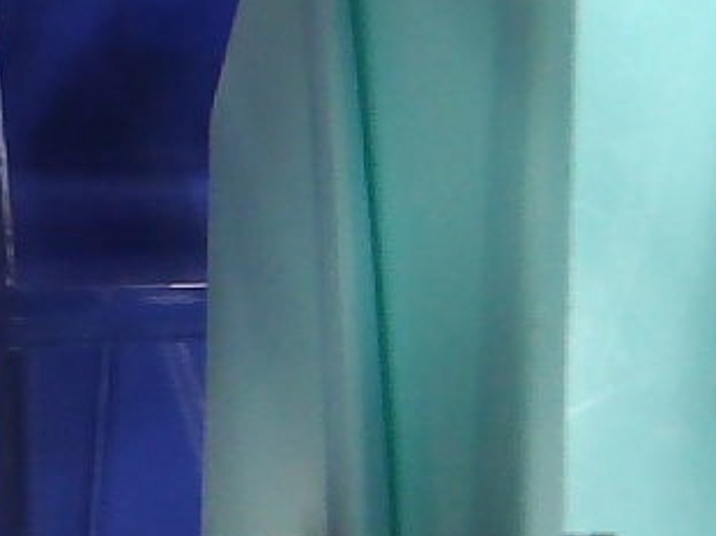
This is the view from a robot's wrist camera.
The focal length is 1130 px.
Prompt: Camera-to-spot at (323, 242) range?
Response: about 127mm

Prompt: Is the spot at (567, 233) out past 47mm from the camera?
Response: yes

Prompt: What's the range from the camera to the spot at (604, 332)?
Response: about 223mm

